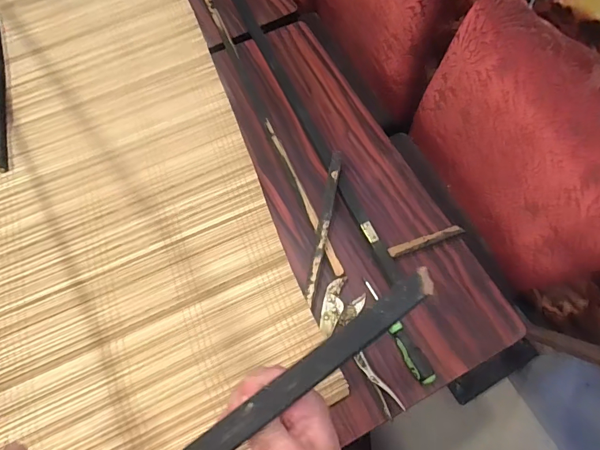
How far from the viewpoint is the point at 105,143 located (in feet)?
2.602

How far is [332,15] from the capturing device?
112.4 cm

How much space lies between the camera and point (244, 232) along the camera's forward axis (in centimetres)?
71.9

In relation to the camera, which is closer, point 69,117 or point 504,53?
point 504,53

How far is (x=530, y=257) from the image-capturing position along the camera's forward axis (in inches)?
30.99

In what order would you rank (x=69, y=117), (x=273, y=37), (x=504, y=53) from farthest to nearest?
(x=273, y=37)
(x=69, y=117)
(x=504, y=53)

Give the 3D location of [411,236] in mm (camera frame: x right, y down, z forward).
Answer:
(203, 20, 707)

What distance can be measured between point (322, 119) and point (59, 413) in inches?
27.52

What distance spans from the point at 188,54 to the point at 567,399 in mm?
1585

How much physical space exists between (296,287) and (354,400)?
0.198 metres

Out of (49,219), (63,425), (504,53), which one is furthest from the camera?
(49,219)

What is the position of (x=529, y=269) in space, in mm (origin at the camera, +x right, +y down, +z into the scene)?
(479, 92, 809)

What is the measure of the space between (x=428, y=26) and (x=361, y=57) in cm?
30.0

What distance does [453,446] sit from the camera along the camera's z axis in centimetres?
121.6

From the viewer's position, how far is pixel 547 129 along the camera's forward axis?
24.54 inches

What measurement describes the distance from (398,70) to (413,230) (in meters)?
0.419

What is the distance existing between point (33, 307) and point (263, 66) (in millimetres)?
660

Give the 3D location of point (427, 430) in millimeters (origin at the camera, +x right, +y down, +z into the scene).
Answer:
(403, 646, 1225)

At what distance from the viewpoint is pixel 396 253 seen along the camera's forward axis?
0.679 meters

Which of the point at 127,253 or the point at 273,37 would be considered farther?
the point at 273,37

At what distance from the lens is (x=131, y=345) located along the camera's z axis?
0.640 meters

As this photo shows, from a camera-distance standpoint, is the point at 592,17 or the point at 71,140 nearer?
the point at 592,17

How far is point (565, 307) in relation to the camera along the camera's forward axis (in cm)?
104.5
